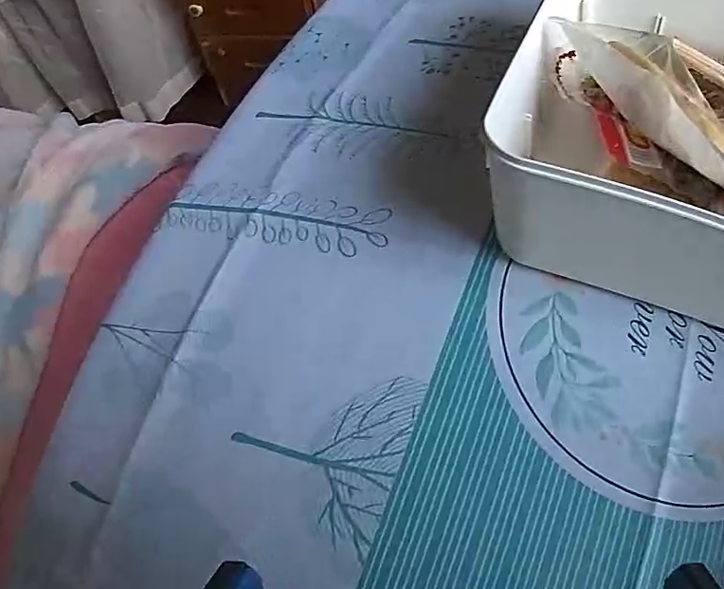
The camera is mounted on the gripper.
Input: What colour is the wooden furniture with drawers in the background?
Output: The wooden furniture with drawers is brown.
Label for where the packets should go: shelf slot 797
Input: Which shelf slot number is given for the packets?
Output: Slot 797
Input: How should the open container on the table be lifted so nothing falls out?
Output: Grip it firmly on opposite sides and keep it level as you lift, since it's open at the top with loose packets inside.
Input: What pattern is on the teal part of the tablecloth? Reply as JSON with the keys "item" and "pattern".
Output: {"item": "teal part of the tablecloth", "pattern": "thin white stripes"}
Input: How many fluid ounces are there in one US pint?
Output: 16 fluid ounces
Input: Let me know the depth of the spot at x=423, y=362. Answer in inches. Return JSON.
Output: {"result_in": 11.1}
